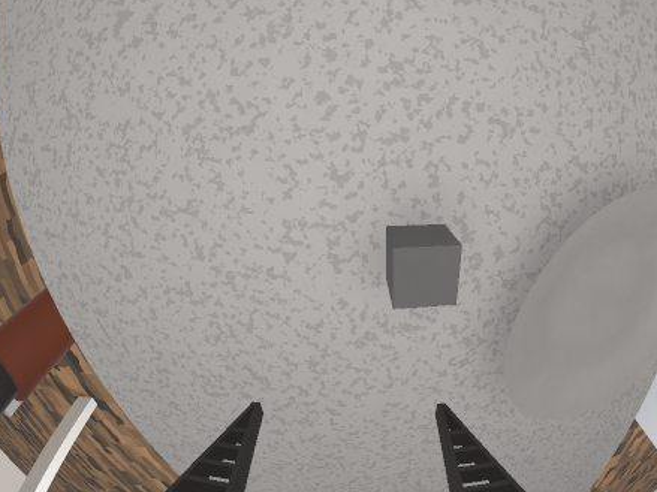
Compute the norm of the vector from the spot at pixel x=81, y=205 to the cube at x=422, y=265. (in cm) Return JSON.
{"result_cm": 21.5}

is the cube at x=422, y=265 more distant from the lens than the spot at pixel x=118, y=240
Return JSON.
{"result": false}

depth from camera for the spot at pixel x=228, y=23
(in cm) Return JSON.
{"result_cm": 13.9}

What's the range from the camera to the spot at pixel x=490, y=400? (in cm) Return JSON.
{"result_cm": 22.2}

